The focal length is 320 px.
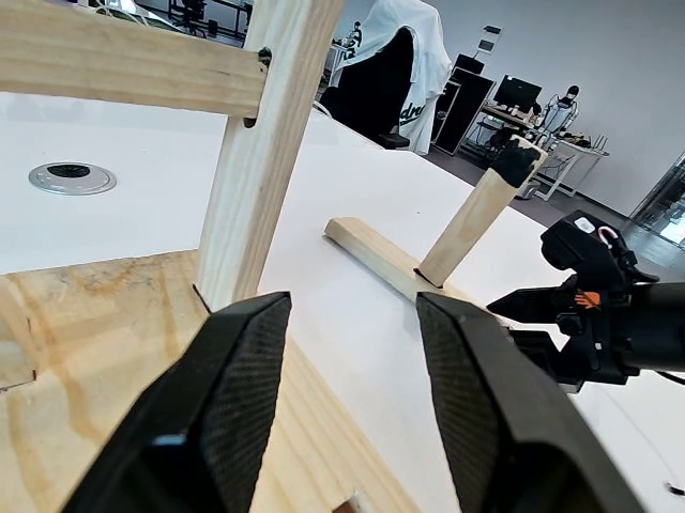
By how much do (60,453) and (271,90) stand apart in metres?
0.155

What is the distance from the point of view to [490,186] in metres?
0.242

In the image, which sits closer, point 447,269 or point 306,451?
point 306,451

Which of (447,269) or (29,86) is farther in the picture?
(447,269)

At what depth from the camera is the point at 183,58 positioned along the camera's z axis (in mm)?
115

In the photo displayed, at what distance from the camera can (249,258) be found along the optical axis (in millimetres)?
160

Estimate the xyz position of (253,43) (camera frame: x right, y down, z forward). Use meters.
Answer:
(-0.041, -0.100, 0.138)

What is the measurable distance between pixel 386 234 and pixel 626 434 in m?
0.268

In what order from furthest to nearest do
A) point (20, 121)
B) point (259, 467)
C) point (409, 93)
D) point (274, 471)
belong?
point (409, 93) > point (20, 121) > point (274, 471) > point (259, 467)

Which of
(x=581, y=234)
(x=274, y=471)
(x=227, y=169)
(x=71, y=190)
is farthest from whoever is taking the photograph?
(x=71, y=190)

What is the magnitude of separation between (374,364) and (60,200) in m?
0.267

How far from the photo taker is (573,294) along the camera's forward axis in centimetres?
19.5

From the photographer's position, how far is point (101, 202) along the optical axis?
261 millimetres

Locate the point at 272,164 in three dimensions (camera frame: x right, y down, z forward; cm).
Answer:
(-3.4, -5.1, 14.4)

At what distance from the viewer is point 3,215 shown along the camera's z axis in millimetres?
218

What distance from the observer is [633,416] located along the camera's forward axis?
0.836ft

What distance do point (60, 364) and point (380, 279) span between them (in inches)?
8.84

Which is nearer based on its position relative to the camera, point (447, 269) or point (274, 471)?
point (274, 471)

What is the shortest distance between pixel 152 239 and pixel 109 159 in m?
0.141

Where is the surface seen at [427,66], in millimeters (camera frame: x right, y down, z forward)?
(335, -914, 1396)

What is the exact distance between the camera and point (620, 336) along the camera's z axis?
0.588 feet

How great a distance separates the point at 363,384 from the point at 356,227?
0.176 metres

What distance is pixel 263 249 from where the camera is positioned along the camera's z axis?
0.537 ft
